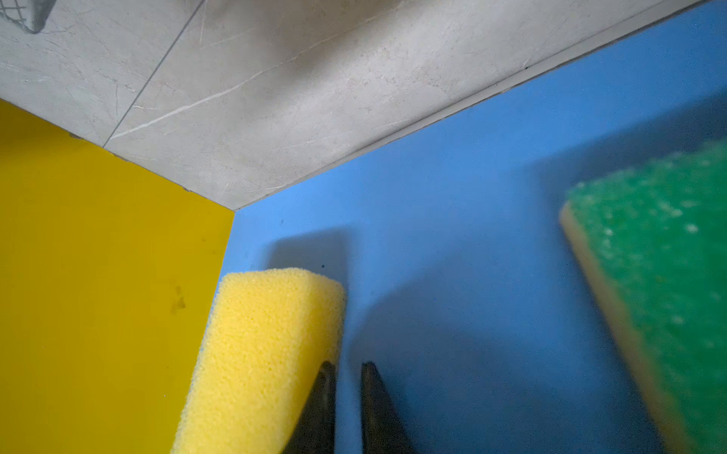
At what distance from the camera does point (460, 267) appear in centimetres? Roughly is fine. Return JSON.
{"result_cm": 10}

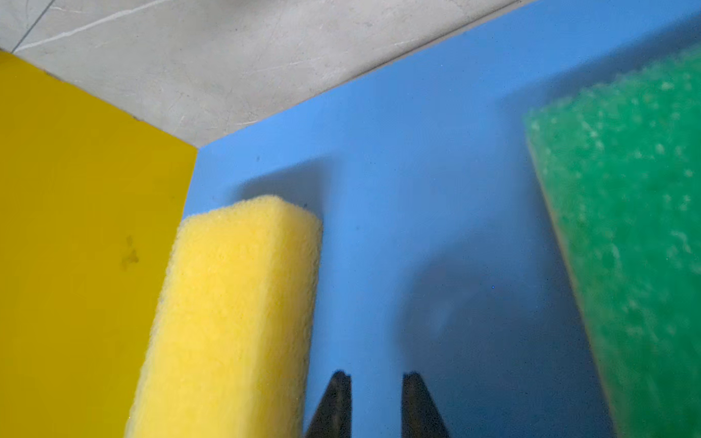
At what distance from the camera does point (521, 220) appear in centimetres? Roughly is fine. Return JSON.
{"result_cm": 10}

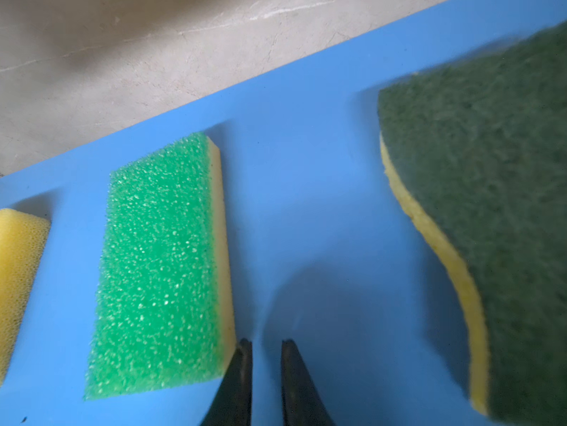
At what distance from the camera does point (118, 262) appear in centimetres? Roughly is fine. Return JSON.
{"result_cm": 12}

